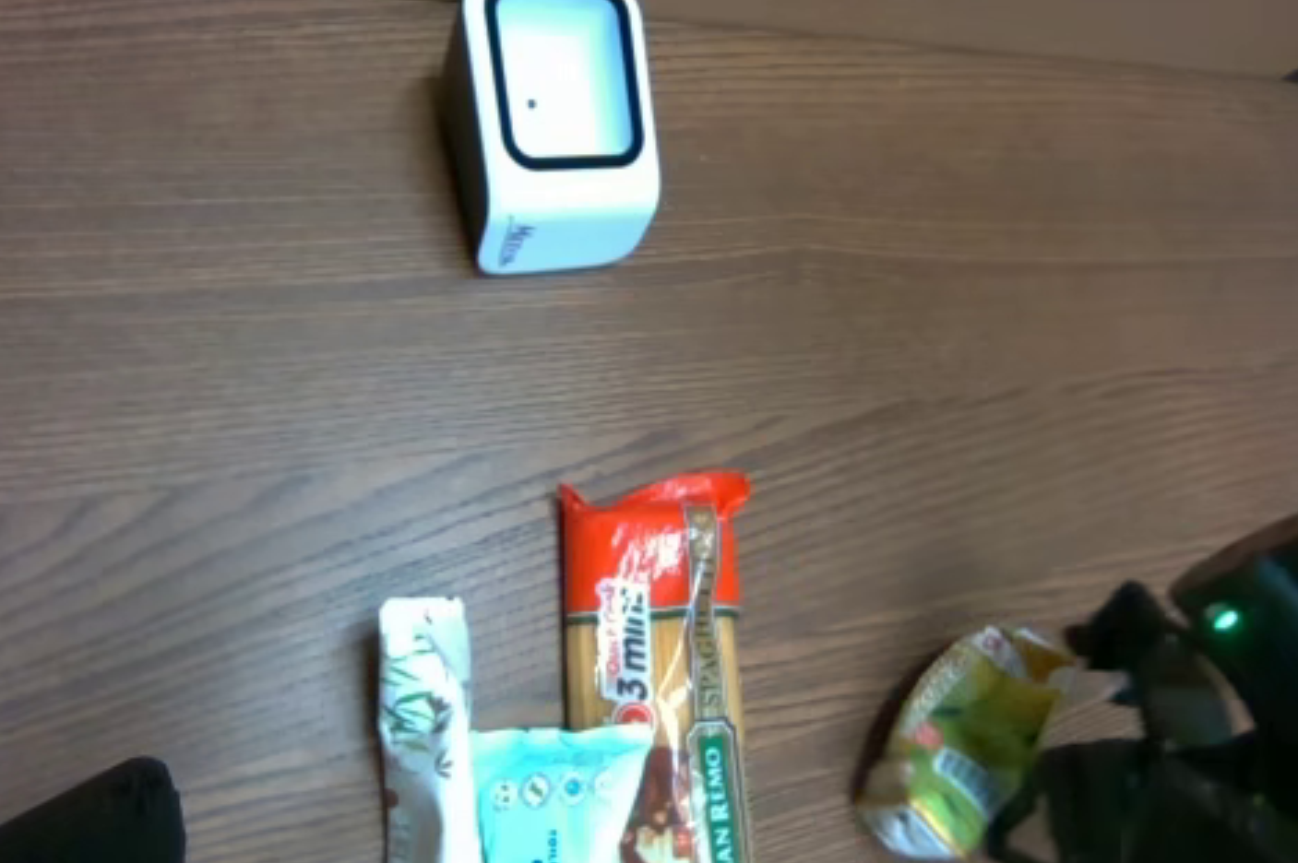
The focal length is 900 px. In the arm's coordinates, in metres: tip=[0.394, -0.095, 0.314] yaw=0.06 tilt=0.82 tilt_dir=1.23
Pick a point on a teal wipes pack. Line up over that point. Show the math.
Teal wipes pack: at (557, 778)
Spot straight below the gripper: (337, 759)
Offset right in the image: about 0.086 m
Offset up in the image: about -0.006 m
Image right, in the arm's axes = (cos(yaw), sin(yaw)) = (cos(0.06), sin(0.06)) = (0.998, 0.060)
Image up, in the arm's axes = (-sin(yaw), cos(yaw)) = (-0.060, 0.998)
Move = offset right * image right + offset up * image up = 0.086 * (0.998, 0.060) + (-0.006) * (-0.060, 0.998) = (0.086, -0.001) m
Target = tip + move = (0.394, -0.095) + (0.086, -0.001) = (0.480, -0.096) m
Length of the move = sqrt(0.086^2 + (-0.001)^2) = 0.086 m
Already lined up (within 0.02 m)? 0.086 >= 0.02, so no
